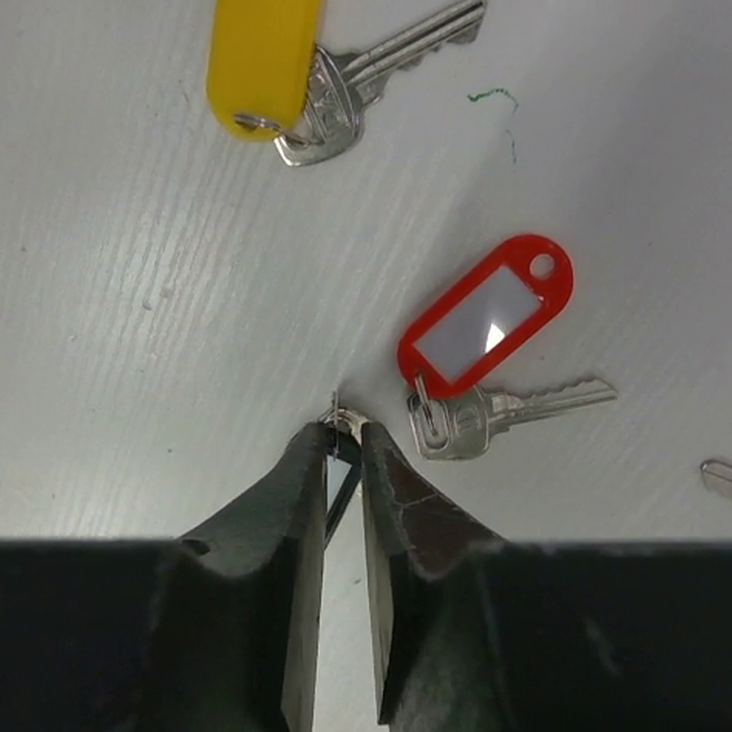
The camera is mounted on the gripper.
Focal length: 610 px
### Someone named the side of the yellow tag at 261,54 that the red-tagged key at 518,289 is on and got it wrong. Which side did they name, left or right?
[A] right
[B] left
B

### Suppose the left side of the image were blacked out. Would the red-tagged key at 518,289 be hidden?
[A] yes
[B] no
B

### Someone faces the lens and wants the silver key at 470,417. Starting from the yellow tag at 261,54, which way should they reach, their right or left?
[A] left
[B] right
A

